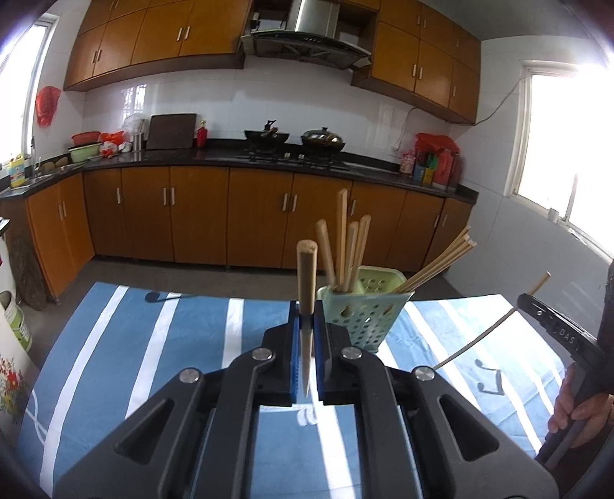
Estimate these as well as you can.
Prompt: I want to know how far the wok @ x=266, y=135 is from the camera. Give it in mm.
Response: 1335 millimeters

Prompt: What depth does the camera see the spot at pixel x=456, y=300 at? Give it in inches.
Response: 22.9 inches

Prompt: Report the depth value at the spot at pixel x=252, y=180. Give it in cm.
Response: 132.6 centimeters

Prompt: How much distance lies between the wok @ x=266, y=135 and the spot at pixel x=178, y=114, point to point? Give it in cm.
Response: 86.6 centimeters

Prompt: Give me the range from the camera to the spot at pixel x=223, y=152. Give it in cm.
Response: 147.5 centimeters

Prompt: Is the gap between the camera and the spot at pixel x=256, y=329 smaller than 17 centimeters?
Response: nope

